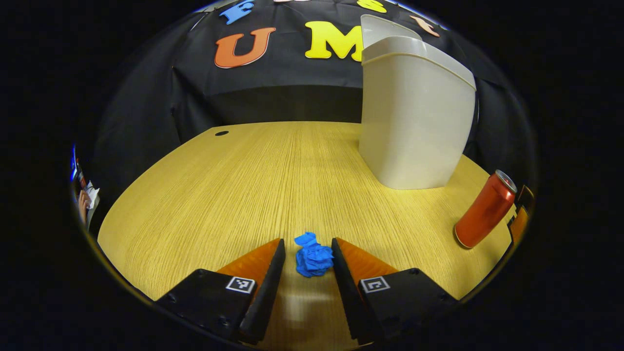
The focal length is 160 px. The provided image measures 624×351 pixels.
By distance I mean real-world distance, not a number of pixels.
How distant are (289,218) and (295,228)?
0.018 meters

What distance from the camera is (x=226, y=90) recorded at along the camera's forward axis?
1.577 feet

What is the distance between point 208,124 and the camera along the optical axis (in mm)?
566

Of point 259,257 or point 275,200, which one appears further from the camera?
point 275,200

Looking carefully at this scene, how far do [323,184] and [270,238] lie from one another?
12.3 centimetres

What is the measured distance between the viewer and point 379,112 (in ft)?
0.711

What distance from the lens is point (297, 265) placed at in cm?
12.4

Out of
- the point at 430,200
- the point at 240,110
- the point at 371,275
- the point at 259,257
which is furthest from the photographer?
the point at 240,110

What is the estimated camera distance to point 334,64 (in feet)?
1.465

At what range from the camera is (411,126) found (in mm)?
161

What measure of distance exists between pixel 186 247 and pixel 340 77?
701 mm

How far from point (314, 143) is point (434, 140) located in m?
0.271

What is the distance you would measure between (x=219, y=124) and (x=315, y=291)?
0.741 m

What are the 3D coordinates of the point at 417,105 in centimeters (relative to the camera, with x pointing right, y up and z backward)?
(13.4, 10.6, -13.8)

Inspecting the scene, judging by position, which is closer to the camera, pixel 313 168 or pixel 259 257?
pixel 259 257

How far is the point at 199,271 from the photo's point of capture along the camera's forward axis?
64 mm

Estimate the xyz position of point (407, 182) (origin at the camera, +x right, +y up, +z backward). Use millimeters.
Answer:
(157, -5, -215)

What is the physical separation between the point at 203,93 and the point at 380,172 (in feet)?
2.504

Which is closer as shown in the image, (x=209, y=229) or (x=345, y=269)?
(x=345, y=269)

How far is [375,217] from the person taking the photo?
0.591ft

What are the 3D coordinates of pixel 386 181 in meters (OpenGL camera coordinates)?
(0.124, -0.002, -0.230)

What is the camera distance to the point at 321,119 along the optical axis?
22.72 inches

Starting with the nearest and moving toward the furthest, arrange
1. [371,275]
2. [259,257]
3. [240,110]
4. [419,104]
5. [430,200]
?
[371,275] → [259,257] → [419,104] → [430,200] → [240,110]
